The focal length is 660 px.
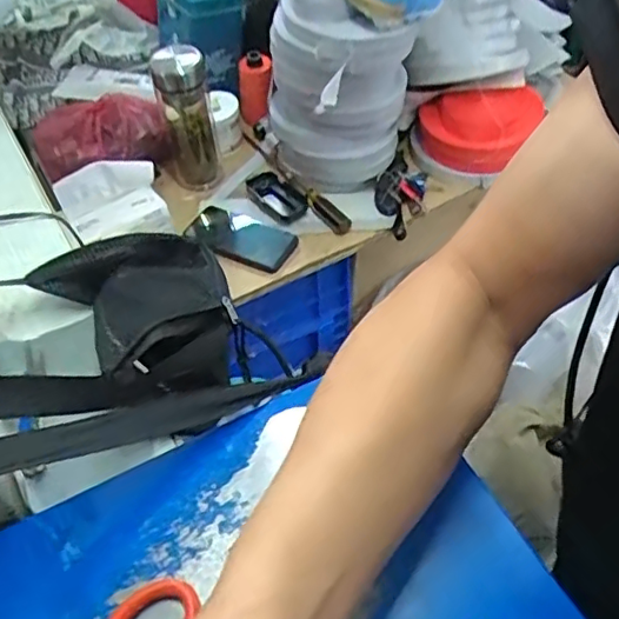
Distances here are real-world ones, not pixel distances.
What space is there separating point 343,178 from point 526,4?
0.45 m

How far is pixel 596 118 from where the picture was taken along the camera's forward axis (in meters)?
0.29

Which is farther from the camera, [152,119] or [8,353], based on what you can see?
[152,119]

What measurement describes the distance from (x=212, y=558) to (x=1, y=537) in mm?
128

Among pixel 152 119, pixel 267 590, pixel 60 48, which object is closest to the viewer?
pixel 267 590

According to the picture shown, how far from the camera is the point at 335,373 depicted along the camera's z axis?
33.8 cm

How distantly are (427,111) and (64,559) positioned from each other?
0.85 metres

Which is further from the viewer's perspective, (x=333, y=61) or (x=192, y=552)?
(x=333, y=61)

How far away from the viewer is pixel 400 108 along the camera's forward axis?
1018 millimetres

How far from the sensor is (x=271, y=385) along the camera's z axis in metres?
0.45

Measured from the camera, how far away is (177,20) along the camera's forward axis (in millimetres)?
1154

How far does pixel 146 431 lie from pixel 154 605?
95 mm

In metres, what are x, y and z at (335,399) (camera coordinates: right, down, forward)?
(0.013, 0.043, 0.315)

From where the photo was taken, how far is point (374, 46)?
0.89 metres

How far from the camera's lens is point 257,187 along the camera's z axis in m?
1.03

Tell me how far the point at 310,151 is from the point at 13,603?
0.79 m

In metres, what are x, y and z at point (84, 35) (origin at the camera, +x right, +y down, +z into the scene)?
(-0.434, -0.527, 1.273)

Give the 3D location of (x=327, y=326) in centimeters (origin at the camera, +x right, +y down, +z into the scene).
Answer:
(3.2, 3.0, 115.2)

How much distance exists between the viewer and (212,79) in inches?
45.11

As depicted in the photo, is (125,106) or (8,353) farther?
(125,106)

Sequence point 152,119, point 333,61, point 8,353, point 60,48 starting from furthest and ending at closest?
point 60,48 > point 152,119 > point 333,61 > point 8,353

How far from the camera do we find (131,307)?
1.729 feet

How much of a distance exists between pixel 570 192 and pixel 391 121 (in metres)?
0.74
